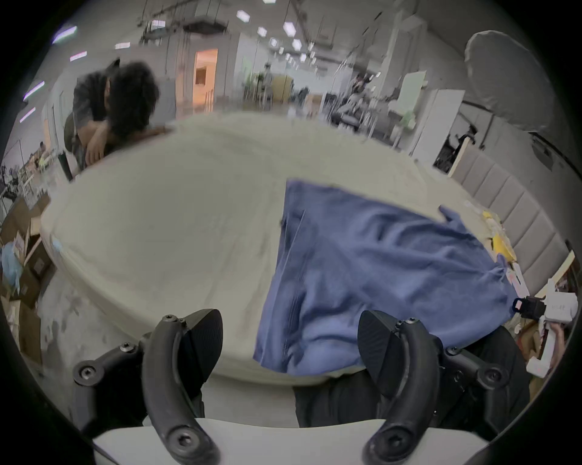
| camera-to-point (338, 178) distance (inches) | 14.8 |
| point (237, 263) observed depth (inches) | 7.3 |
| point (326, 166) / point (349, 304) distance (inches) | 13.6 |
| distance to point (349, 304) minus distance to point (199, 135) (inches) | -12.4 |
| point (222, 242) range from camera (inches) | 7.9 |
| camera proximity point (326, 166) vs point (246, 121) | point (326, 166) |
